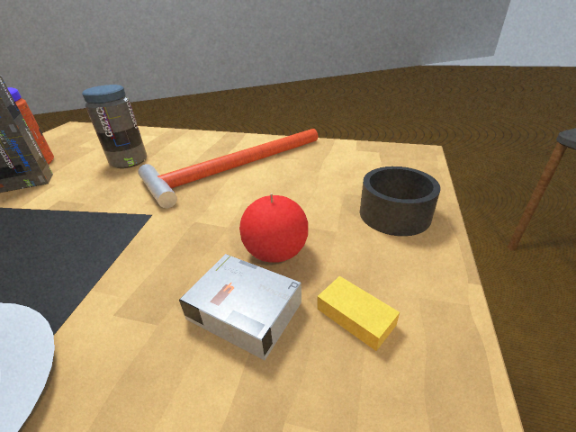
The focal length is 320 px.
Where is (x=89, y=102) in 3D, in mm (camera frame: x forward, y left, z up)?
(498, 313, 180)

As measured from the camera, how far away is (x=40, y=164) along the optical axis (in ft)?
1.705

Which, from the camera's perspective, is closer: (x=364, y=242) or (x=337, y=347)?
(x=337, y=347)

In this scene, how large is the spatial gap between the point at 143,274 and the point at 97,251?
81 mm

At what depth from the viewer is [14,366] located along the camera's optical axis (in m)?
0.257

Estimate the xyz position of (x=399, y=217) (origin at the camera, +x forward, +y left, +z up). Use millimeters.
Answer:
(369, -130, -2)

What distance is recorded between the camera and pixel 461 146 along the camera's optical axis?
2003mm

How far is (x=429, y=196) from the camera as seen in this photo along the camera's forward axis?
36.5 centimetres

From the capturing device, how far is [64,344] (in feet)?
0.925

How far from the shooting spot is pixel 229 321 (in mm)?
259

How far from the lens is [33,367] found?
0.250m

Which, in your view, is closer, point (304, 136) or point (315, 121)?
point (304, 136)

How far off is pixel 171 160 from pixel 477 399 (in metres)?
0.555

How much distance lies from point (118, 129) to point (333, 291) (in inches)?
17.74

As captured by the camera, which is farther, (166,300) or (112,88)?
(112,88)

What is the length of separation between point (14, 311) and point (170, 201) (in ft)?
0.693

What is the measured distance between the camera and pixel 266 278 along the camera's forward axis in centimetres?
29.7
